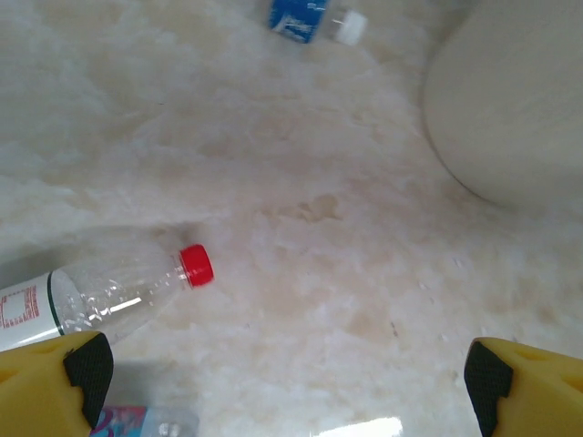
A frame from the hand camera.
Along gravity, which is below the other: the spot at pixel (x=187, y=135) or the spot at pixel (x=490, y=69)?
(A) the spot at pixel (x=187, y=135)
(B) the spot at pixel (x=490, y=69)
A

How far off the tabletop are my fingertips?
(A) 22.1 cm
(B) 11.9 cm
A

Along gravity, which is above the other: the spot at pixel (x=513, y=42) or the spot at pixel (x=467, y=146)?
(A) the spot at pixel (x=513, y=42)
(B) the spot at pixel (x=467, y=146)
A

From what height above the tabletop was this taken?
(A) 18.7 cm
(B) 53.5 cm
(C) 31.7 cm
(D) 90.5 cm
C

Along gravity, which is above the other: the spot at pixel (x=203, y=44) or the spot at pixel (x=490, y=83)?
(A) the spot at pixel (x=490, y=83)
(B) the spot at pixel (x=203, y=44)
A

